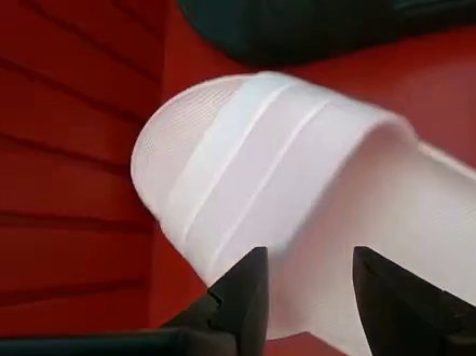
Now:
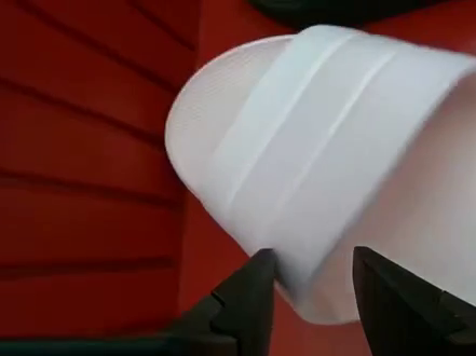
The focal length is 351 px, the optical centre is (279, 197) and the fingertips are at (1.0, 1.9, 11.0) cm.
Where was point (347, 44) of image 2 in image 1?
[287, 92]
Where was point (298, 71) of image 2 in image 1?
[245, 114]
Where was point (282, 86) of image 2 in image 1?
[232, 127]
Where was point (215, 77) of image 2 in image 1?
[176, 113]
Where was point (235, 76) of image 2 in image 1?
[194, 113]
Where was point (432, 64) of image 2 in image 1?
[357, 112]
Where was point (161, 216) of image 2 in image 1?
[130, 241]
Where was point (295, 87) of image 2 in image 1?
[242, 129]
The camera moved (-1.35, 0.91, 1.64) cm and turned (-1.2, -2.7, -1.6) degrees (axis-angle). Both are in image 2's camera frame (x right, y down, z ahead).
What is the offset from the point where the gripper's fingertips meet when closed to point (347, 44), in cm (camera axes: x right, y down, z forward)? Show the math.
In image 1: (287, 92)
Lens distortion: small
Without the rotation = (287, 92) rotated by (1.2, 2.7, 1.6) degrees = (307, 84)
Shift in x = 307 - 347 = -40 px
Pixels from centre = 307 - 279 = 28 px
Depth = (focal length * move right - pixels from centre * move ahead) / shift = (351 * (-1.35) - 28 * 1.64) / (-40) = (-473.85 - 45.92) / (-40) = -519.77 / (-40) = 13.0 cm
Right of the camera = (x - centre x) * depth / focal length = (347 - 279) * 13.0 / 351 = 2.5 cm
Down from the camera = (y - centre y) * depth / focal length = (44 - 197) * 13.0 / 351 = -5.7 cm
Offset = (right, down, depth) - fingertips = (2.5, -5.7, 13.0) - (1.0, 1.9, 11.0) = (1.5, -7.6, 2.0) cm
Would the fingertips close on that exact spot? no
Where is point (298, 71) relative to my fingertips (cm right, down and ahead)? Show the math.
In image 1: (245, 114)
Lens distortion: small
Without the rotation = (245, 114) rotated by (1.2, 2.7, 1.6) degrees = (264, 106)
Shift in y = 106 - 71 = 35 px
Pixels from centre = 106 - 197 = -91 px
Depth = (focal length * move down - pixels from centre * move ahead) / shift = (351 * 0.91 - (-91) * 1.64) / 35 = (319.41 - (-149.24)) / 35 = 468.65 / 35 = 13.4 cm
Right of the camera = (x - centre x) * depth / focal length = (298 - 279) * 13.4 / 351 = 0.7 cm
Down from the camera = (y - centre y) * depth / focal length = (71 - 197) * 13.4 / 351 = -4.8 cm
Offset = (right, down, depth) - fingertips = (0.7, -4.8, 13.4) - (1.0, 1.9, 11.0) = (-0.3, -6.7, 2.4) cm
Would the fingertips close on that exact spot? no
